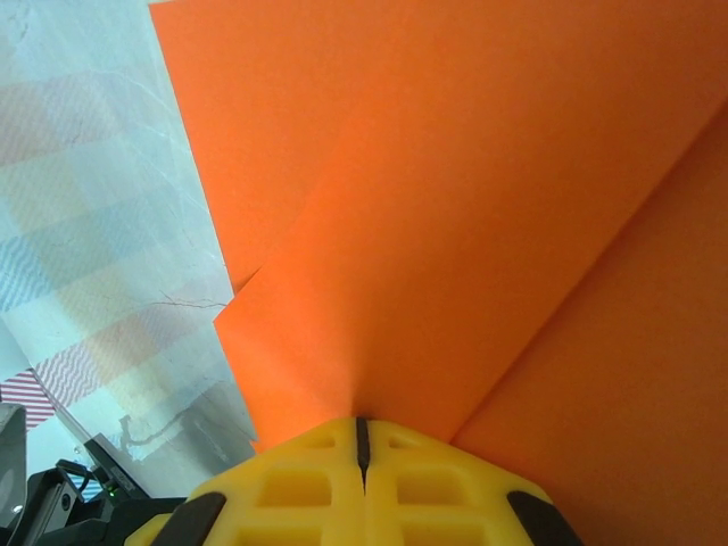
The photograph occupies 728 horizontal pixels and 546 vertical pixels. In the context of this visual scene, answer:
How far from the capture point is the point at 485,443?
0.07 metres

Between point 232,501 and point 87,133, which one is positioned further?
point 87,133

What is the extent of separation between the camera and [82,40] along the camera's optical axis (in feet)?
0.32

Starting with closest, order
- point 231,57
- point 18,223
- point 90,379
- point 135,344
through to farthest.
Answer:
point 231,57 < point 135,344 < point 18,223 < point 90,379

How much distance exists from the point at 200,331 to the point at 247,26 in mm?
90

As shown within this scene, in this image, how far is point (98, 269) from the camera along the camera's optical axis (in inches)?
6.73

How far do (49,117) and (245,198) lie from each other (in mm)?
91

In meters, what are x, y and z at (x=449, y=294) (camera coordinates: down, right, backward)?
(0.003, 0.012, -0.061)

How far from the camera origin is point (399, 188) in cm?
5.9

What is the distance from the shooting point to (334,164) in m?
0.07

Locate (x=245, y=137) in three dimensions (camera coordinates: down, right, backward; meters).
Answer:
(-0.023, -0.019, -0.075)

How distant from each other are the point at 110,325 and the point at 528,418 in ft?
0.63

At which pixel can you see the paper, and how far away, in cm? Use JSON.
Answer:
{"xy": [455, 226], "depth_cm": 5.6}

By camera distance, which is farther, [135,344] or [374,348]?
[135,344]

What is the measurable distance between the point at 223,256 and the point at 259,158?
0.03 meters

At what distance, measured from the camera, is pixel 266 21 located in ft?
0.20

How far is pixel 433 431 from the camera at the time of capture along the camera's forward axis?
0.254 feet

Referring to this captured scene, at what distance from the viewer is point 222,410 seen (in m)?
0.15
